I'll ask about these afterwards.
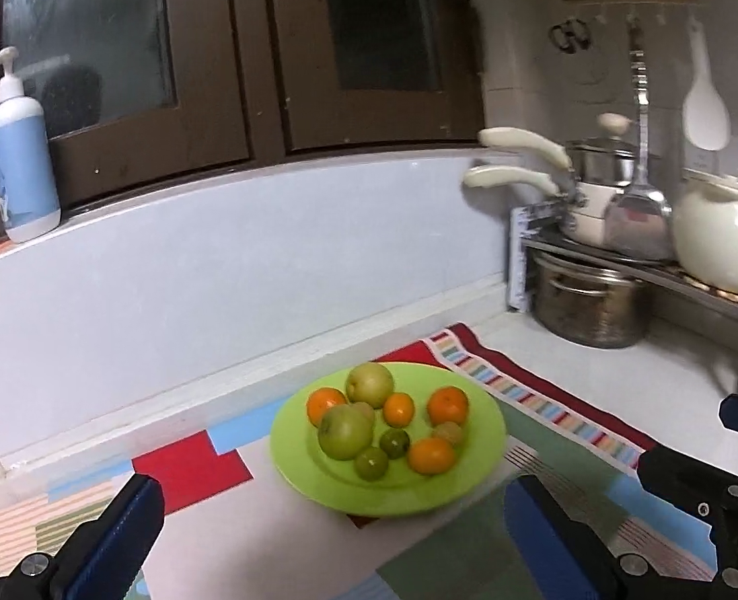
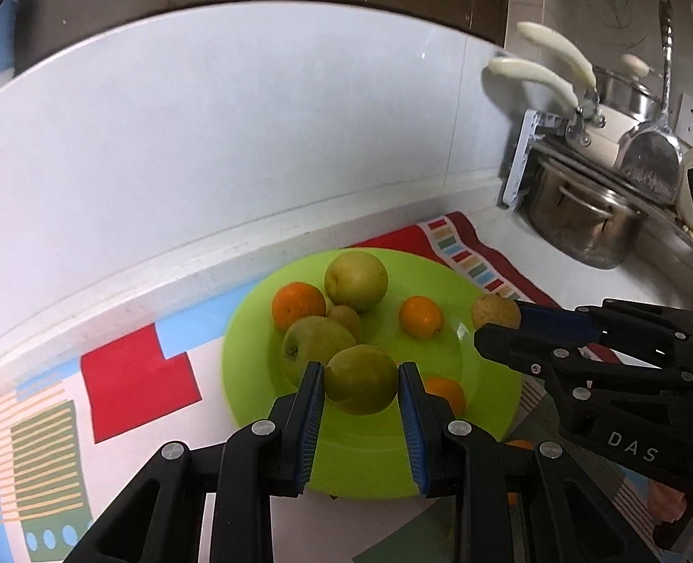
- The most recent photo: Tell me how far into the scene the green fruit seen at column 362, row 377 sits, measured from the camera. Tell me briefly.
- Around 10.8 cm.
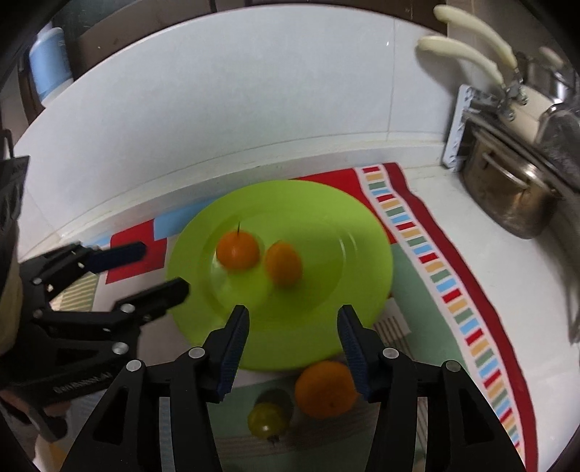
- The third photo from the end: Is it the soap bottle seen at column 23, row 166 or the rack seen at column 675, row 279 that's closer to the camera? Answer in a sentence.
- Pretty sure it's the soap bottle.
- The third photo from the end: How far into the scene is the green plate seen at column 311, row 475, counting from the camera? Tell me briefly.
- About 32.3 cm from the camera.
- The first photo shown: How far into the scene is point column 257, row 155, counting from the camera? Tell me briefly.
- 44.2 cm.
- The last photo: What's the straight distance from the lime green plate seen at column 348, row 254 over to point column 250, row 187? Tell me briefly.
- Straight line: 15.1 cm.
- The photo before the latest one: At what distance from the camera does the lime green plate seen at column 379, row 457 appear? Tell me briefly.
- 15.8 cm, roughly.
